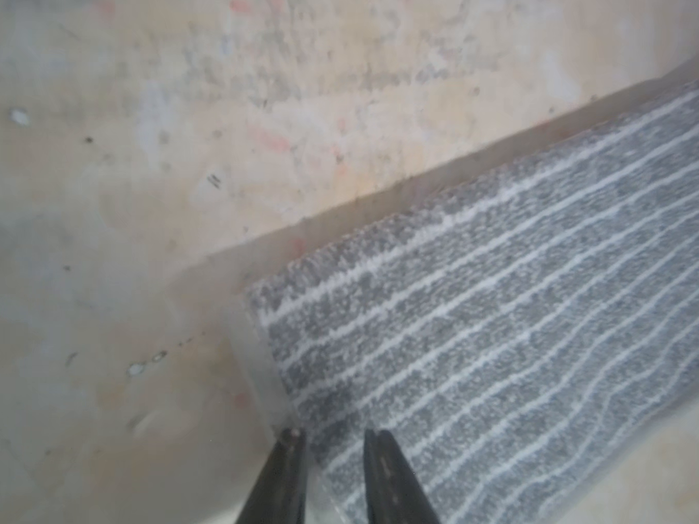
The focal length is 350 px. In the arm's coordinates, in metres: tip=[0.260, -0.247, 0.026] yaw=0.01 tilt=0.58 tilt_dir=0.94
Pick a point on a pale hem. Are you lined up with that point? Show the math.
Pale hem: pixel (263, 385)
Spot straight below the gripper: (312, 418)
Offset right in the picture ~ -0.014 m
Offset up in the picture ~ 0.010 m
Picture right, in the arm's axes = (cos(yaw), sin(yaw)) = (cos(0.01), sin(0.01)) = (1.000, 0.010)
Picture up, in the arm's axes = (-sin(yaw), cos(yaw)) = (-0.010, 1.000)
Move = offset right * picture right + offset up * picture up = -0.014 * (1.000, 0.010) + 0.010 * (-0.010, 1.000) = (-0.014, 0.010) m
Target = tip + move = (0.260, -0.247) + (-0.014, 0.010) = (0.246, -0.237) m
Distance to move = sqrt((-0.014)**2 + 0.010**2) = 0.017 m
Lined up (within 0.02 m)? 0.017 < 0.02, so yes
